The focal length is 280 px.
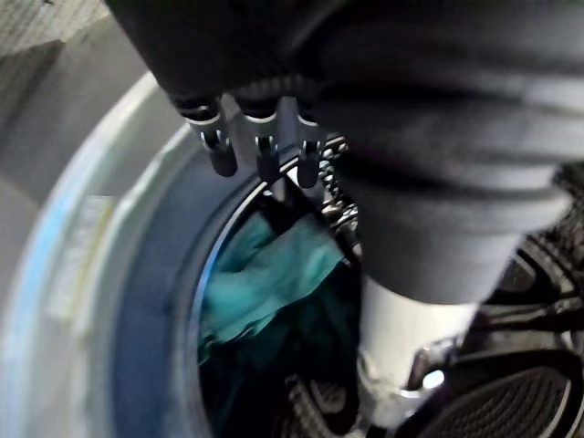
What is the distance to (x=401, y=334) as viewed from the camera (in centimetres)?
8.5

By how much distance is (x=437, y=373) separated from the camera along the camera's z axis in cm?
9.2

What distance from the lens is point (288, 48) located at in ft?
0.160

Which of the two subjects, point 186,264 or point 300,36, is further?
point 186,264

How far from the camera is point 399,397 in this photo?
0.322ft

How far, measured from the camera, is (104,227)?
9.1 cm

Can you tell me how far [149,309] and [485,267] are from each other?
111 mm

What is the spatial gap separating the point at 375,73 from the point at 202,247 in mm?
125

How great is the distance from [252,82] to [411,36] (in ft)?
0.112

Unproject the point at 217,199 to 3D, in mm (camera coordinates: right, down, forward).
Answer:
(-43, -14, 148)

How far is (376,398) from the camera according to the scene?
0.102 meters

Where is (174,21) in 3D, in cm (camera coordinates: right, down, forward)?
(-2.1, -3.5, 4.8)

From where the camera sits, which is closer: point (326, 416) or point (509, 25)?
point (509, 25)

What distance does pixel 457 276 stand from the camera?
70mm

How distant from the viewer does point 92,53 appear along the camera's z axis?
0.176 m
